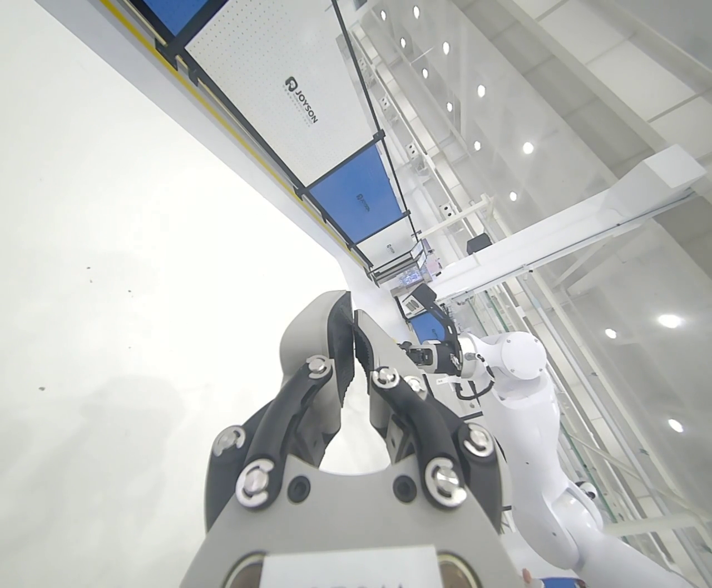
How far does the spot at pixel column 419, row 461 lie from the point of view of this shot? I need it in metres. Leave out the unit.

0.064

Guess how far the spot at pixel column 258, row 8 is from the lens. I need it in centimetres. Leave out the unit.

125.9

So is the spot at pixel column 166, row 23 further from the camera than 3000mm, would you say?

no

